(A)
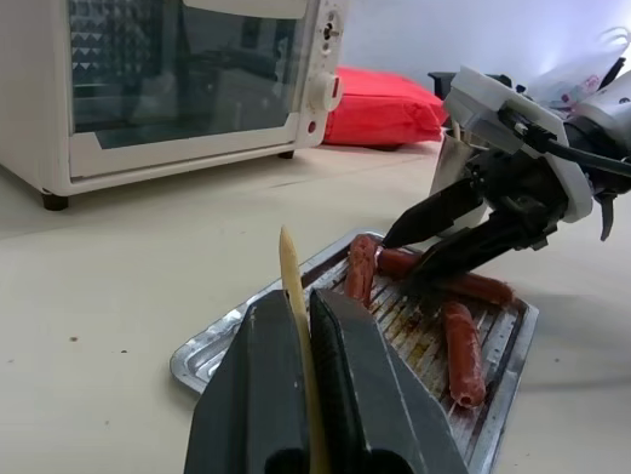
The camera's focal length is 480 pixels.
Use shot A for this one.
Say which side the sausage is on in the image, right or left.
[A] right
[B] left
[A] right
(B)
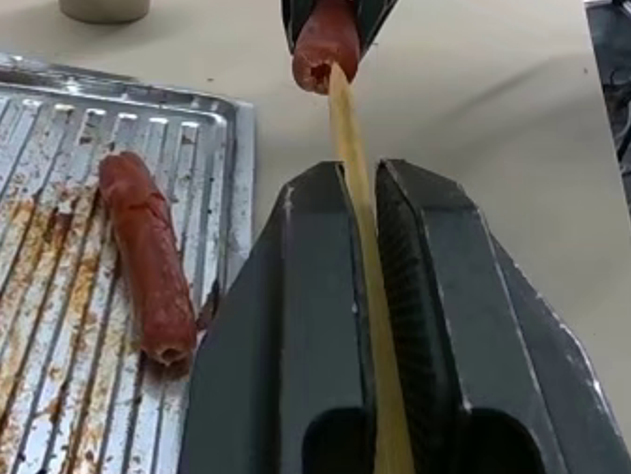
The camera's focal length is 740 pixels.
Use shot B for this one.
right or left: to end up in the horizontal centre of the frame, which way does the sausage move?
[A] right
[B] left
[A] right
